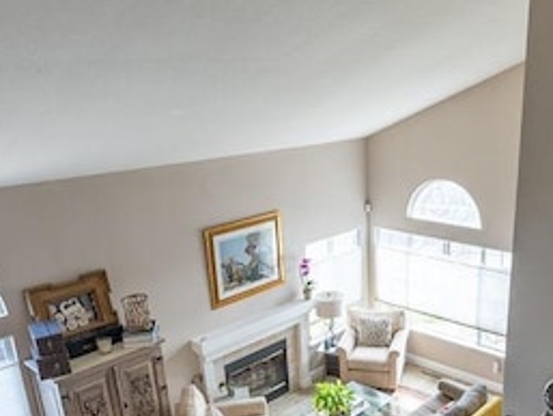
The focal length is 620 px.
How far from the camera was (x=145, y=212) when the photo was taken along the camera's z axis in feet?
21.7

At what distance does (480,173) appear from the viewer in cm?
729

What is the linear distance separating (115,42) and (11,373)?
12.2 feet

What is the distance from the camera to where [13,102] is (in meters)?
3.80

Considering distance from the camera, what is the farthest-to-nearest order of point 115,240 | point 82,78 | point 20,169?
point 115,240, point 20,169, point 82,78

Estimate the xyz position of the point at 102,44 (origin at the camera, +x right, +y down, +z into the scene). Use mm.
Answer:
(-805, -756, 3361)

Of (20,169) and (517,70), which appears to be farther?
(517,70)

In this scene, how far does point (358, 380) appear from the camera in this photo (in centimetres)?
808

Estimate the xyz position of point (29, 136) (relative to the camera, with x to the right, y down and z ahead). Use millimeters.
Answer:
(-1557, -412, 4491)

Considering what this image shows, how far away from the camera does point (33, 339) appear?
558 centimetres

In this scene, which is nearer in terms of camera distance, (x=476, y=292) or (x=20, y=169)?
(x=20, y=169)

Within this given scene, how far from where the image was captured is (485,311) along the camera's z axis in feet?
25.1

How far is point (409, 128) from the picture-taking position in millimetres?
8010

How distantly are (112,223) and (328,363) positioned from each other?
11.8 ft

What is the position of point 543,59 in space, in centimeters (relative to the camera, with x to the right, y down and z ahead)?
(131, -72, 299)

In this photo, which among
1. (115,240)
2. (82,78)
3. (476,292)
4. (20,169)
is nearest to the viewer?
(82,78)

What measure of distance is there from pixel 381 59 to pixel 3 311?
384 cm

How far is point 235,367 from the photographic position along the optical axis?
7509 mm

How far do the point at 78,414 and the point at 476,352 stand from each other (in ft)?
15.9

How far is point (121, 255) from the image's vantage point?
6.45 meters

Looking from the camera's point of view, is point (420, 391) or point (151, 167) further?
point (420, 391)

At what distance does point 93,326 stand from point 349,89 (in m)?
3.28

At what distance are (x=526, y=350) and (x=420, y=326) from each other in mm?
5384
